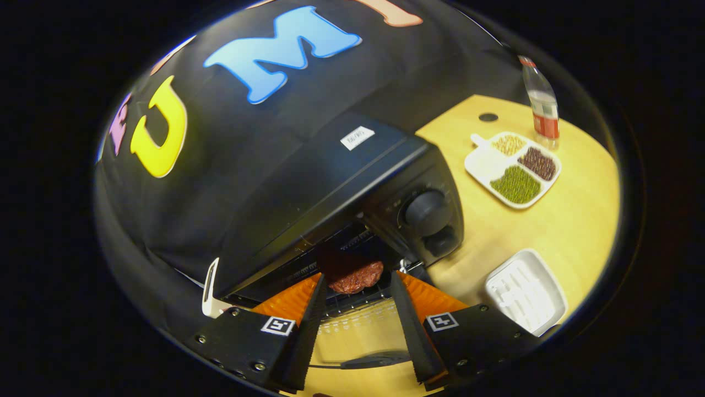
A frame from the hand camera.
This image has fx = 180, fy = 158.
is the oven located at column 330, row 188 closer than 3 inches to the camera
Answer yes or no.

No

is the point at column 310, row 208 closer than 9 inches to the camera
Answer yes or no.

Yes

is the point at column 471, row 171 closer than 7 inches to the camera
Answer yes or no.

No

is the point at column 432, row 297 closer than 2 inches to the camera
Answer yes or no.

No

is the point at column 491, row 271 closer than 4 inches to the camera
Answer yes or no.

No

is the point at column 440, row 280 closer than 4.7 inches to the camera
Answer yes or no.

No

